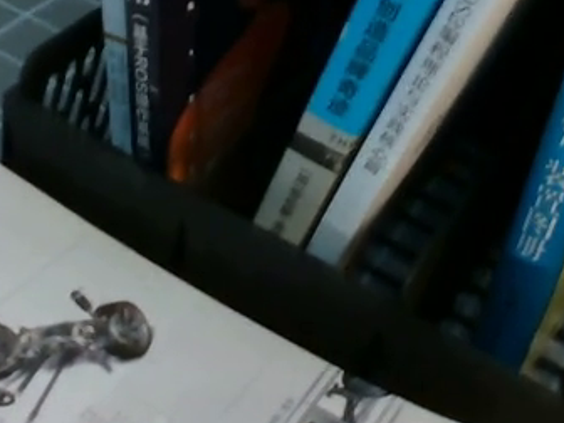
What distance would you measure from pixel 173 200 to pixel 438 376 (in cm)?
11.4

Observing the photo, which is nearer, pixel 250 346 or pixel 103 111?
pixel 250 346

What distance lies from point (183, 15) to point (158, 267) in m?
0.093

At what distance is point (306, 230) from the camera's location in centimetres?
38.0

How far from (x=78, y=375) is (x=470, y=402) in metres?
0.134

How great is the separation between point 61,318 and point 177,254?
5.4 centimetres

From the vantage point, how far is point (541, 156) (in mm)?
351

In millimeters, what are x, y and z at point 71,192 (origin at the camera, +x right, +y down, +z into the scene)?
(-82, -8, 395)

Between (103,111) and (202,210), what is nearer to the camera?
(202,210)

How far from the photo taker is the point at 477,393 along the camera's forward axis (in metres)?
0.345

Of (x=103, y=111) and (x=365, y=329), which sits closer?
(x=365, y=329)

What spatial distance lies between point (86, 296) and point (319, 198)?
3.59 inches

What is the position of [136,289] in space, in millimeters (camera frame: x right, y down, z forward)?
(-53, 28, 368)

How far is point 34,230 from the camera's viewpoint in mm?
377

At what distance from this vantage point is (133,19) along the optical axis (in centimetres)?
37.5

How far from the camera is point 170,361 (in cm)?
34.6

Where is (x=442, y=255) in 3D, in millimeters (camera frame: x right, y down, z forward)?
(63, 18, 404)

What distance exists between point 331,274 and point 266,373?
41 millimetres

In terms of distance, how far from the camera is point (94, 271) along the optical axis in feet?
1.212

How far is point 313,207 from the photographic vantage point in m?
0.374

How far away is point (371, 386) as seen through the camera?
35.0 cm
